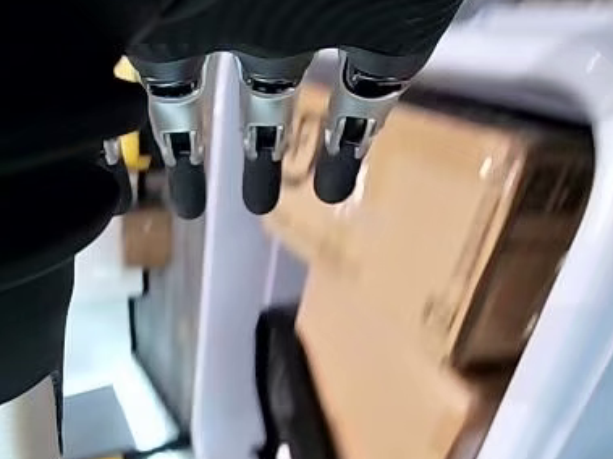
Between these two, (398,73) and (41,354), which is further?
(398,73)

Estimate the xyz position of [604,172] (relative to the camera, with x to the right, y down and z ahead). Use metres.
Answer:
(0.101, -0.018, 0.194)

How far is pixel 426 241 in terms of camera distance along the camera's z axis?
31.9 centimetres

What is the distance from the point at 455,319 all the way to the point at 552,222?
2.77 inches

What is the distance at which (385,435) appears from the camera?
382 millimetres

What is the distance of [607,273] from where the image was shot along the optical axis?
0.199 m

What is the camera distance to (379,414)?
1.266 ft

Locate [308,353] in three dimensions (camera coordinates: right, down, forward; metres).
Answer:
(0.002, 0.117, 0.477)

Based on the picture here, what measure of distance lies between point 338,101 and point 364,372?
30.0 centimetres

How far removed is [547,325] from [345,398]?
244mm

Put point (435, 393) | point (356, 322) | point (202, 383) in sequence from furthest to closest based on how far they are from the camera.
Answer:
point (202, 383) > point (356, 322) > point (435, 393)

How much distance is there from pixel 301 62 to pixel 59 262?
0.078 metres

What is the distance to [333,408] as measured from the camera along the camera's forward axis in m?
0.442

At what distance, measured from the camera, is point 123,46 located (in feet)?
0.195

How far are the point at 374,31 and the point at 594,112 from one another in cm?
13.7

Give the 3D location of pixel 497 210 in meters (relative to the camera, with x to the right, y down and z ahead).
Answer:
(0.096, -0.008, 0.278)

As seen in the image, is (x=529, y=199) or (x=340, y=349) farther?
(x=340, y=349)

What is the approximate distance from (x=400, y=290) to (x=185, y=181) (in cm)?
21.3

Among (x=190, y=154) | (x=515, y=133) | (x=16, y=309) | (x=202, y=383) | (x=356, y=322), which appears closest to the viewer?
(x=16, y=309)

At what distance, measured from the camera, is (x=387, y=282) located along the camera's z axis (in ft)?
1.157

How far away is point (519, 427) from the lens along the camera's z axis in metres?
0.225

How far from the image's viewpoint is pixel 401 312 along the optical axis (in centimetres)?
34.4
